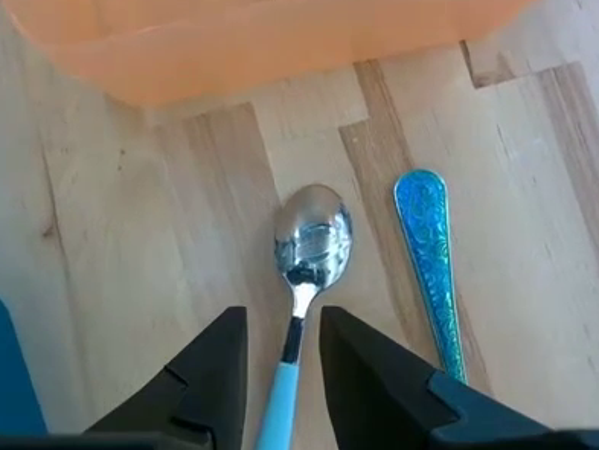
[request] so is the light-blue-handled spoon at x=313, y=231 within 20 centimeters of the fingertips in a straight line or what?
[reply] yep
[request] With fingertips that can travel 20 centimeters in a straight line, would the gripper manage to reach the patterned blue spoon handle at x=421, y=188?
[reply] yep
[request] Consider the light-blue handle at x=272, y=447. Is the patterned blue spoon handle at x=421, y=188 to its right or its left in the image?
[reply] right
